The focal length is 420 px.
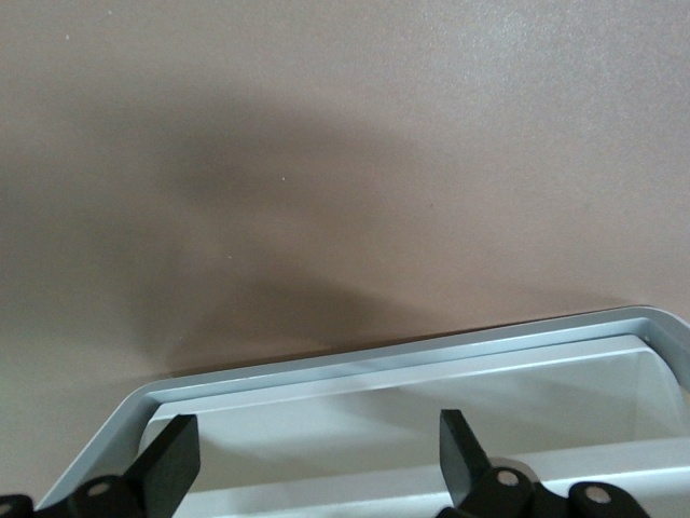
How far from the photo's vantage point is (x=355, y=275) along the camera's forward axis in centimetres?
20.6

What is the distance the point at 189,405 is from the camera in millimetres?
217

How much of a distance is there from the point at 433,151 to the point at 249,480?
0.640 ft

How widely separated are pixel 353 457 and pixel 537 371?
0.101 m

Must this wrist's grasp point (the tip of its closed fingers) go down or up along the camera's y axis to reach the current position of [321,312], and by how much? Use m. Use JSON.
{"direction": "up", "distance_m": 0.037}

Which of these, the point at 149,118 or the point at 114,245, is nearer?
the point at 149,118

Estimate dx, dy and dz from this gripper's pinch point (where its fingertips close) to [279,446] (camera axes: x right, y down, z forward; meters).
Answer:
(-0.025, 0.032, 0.051)

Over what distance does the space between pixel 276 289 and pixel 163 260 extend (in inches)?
2.31

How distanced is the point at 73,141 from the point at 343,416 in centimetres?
17.9

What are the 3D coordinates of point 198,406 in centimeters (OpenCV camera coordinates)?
(-7.7, 7.3, 21.4)

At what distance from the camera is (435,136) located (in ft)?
0.577

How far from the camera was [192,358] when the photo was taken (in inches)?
9.22

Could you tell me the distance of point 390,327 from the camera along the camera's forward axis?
216 mm

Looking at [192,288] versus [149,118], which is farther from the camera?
[192,288]

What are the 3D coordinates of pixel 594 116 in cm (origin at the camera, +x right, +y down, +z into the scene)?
(10.0, -6.0, 16.8)

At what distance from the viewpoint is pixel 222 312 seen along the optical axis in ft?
0.721

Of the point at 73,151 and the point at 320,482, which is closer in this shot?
the point at 320,482

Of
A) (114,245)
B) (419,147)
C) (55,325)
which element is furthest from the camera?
(55,325)

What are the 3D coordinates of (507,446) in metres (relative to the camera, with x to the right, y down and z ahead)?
(0.080, 0.091, 0.208)

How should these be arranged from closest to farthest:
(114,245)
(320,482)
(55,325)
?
(320,482), (114,245), (55,325)

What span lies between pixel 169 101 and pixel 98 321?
0.128 meters

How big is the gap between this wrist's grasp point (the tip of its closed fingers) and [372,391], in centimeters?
4.1

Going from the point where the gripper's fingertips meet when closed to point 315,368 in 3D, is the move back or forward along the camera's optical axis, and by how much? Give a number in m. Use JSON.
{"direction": "forward", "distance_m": 0.046}

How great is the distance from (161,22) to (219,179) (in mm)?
65

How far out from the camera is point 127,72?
0.571ft

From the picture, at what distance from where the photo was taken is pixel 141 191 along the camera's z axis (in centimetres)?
19.5

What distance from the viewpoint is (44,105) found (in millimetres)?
182
